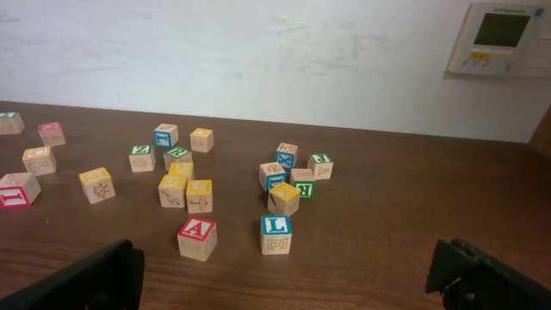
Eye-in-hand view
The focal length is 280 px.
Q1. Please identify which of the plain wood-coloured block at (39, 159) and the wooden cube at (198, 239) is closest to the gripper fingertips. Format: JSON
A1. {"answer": "wooden cube"}

